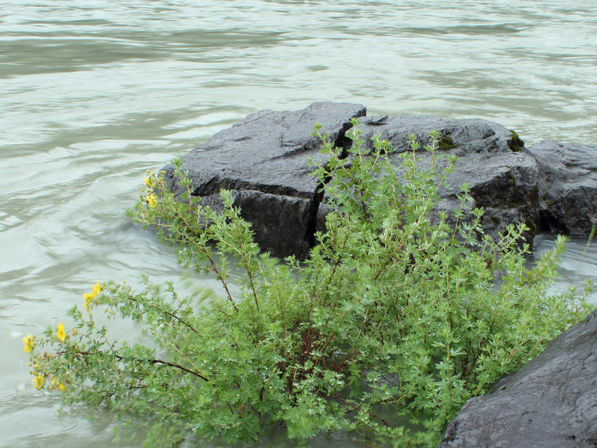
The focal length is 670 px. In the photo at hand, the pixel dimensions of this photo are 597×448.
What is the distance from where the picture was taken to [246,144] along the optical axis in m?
5.84

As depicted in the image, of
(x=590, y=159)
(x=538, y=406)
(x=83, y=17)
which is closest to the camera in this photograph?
(x=538, y=406)

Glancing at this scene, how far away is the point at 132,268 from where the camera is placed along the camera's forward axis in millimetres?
4822

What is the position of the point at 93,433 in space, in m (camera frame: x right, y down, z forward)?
(-0.88, 0.90, 2.94)

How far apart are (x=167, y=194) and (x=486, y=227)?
2.35m

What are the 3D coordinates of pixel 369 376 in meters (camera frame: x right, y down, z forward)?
(0.29, 0.63, 2.75)

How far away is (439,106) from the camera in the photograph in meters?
9.81

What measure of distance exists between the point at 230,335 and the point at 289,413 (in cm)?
39

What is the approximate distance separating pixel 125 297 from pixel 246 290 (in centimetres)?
59

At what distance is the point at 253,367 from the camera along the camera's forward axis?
2.61 meters

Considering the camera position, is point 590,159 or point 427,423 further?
point 590,159

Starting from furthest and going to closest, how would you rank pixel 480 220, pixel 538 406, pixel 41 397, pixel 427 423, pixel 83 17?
pixel 83 17 → pixel 480 220 → pixel 41 397 → pixel 427 423 → pixel 538 406

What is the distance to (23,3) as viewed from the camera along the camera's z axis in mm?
20939

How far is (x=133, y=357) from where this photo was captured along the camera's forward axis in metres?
2.78

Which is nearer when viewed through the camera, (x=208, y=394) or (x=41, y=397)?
(x=208, y=394)

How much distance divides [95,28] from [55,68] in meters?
5.16

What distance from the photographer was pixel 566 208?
17.7ft

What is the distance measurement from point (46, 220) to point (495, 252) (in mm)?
3677

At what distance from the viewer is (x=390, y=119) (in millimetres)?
6066

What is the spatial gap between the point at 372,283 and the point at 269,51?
12236mm

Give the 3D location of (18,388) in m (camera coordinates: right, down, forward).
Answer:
(-1.36, 0.80, 3.35)

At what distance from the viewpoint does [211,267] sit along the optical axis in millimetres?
4399
